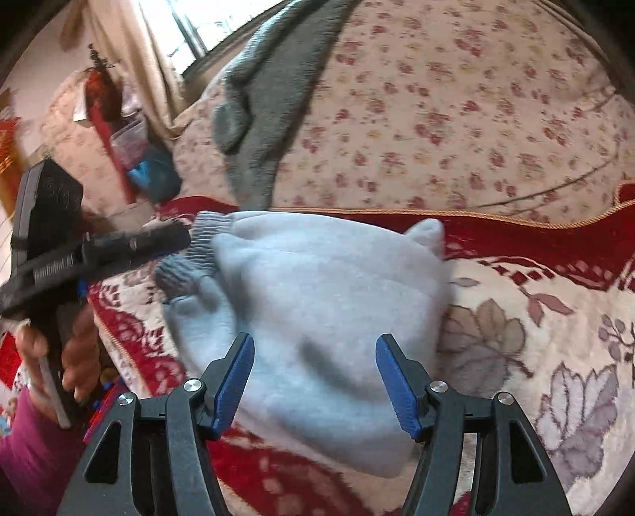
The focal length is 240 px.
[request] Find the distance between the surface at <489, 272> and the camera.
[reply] Around 26.4 centimeters.
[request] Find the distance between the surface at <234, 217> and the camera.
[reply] Around 26.6 centimeters.
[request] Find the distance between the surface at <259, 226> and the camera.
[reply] Around 24.3 centimeters.
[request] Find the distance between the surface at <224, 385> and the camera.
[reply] Around 7.4 centimeters.
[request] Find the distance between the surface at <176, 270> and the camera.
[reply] Around 19.8 centimeters.
